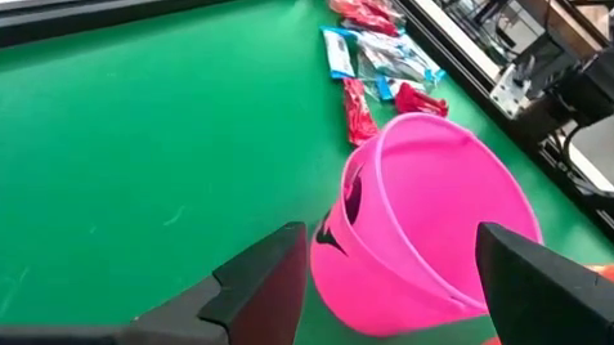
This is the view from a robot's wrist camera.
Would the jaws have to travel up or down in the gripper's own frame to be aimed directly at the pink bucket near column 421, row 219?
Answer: Down.
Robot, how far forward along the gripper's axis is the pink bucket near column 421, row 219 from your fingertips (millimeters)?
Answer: 240 mm.
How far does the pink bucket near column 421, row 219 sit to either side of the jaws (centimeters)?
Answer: Right by 4.5 cm.
